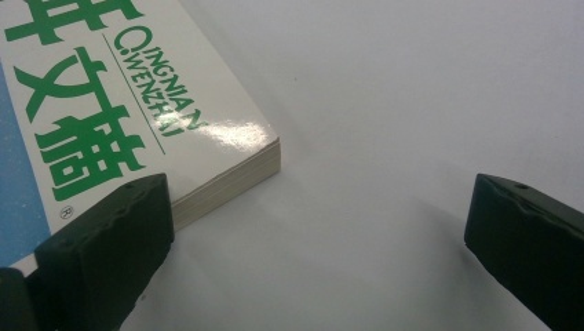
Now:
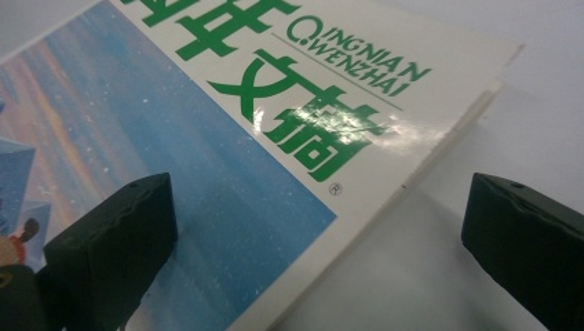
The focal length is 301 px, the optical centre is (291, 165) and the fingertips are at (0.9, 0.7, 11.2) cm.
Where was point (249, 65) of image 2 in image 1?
[63, 60]
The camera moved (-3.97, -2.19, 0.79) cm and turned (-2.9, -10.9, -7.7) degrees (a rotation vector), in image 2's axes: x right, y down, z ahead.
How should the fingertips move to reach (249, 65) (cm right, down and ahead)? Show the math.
Same point in image 1: (63, 60)
Lens distortion: small
Corrected for the turn = (63, 60) rotated by (2.9, 10.9, 7.7) degrees = (154, 32)
Shift in x = 154 - 249 = -95 px
Pixels from centre = 154 - 291 = -137 px
Depth = (focal length × move right - pixels from centre × move ahead) / shift = (301 × (-3.97) - (-137) × 0.79) / (-95) = (-1194.97 - (-108.23)) / (-95) = -1086.74 / (-95) = 11.4 cm
Right of the camera = (x - centre x) × depth / focal length = (249 - 291) × 11.4 / 301 = -1.6 cm
Down from the camera = (y - centre y) × depth / focal length = (65 - 165) × 11.4 / 301 = -3.8 cm
From the fingertips = (right, down, depth) - fingertips = (-1.6, -3.8, 11.4) - (0.9, 0.7, 11.2) = (-2.5, -4.5, 0.2) cm
Is that point where the fingertips would close? no
